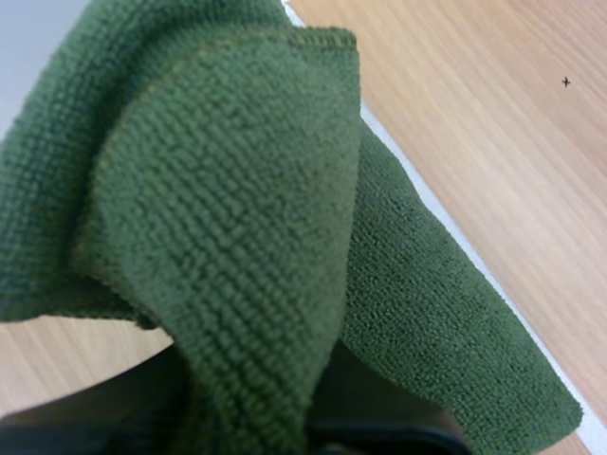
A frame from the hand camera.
Q1. Camera-to-point at (x=564, y=340) range? Answer in a sentence.
A1. The image puts the point at (x=564, y=340) at a depth of 16.2 cm.

Q2. does the point at (x=438, y=306) sit closer to the lens than the point at (x=520, y=32) does
Return a boolean.
A2. True

Q3. how far away is the point at (x=17, y=391) from the camera in this shot
Answer in a sentence.
A3. The camera sees the point at (x=17, y=391) at a depth of 15.0 cm.

Q4. How far is it from the point at (x=564, y=340) over to the point at (x=414, y=143)? Answer in a sentence.
A4. Measured point to point, the point at (x=564, y=340) and the point at (x=414, y=143) are 11.1 cm apart.

Q5. The point at (x=438, y=228) — depth? Answer in a sentence.
A5. The point at (x=438, y=228) has a depth from the camera of 16.4 cm.

